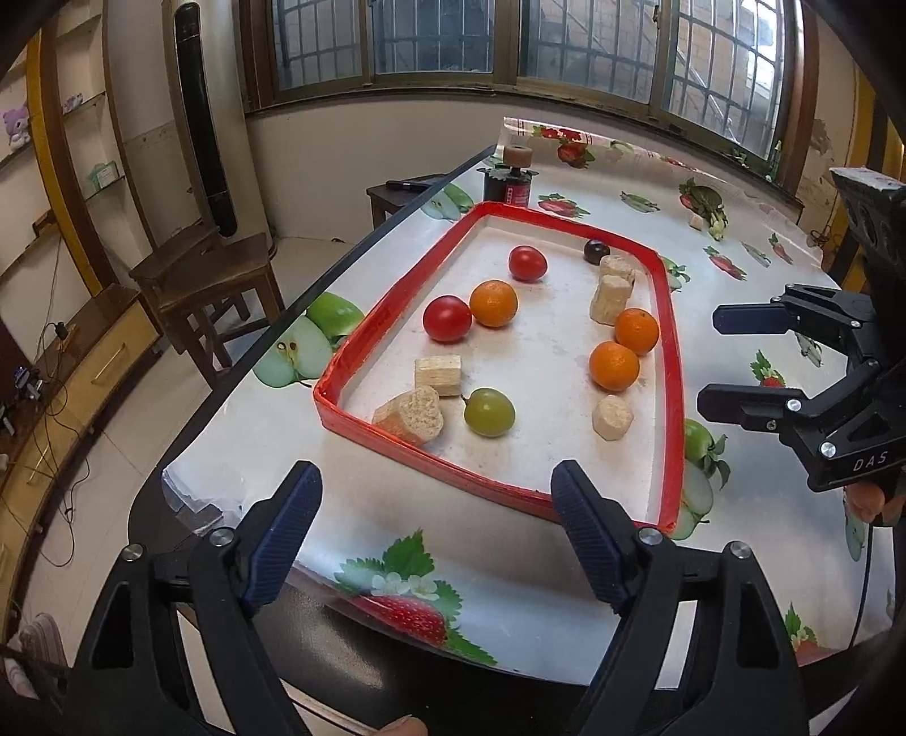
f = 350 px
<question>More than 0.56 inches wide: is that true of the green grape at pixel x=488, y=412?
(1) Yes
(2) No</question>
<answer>1</answer>
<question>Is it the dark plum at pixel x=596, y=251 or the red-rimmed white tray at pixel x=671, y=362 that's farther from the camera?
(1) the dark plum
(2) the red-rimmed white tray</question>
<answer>1</answer>
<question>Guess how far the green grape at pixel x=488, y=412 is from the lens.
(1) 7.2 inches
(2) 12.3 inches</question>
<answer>1</answer>
